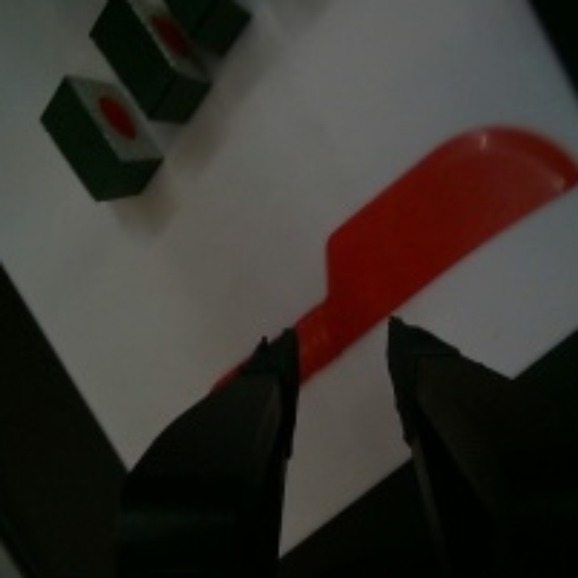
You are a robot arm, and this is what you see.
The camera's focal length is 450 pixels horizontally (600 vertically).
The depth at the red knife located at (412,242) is 21.6 cm.
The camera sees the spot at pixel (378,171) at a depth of 21.5 cm.
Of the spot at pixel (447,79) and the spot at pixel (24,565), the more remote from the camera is the spot at pixel (24,565).
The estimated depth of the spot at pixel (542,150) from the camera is 19.7 cm.
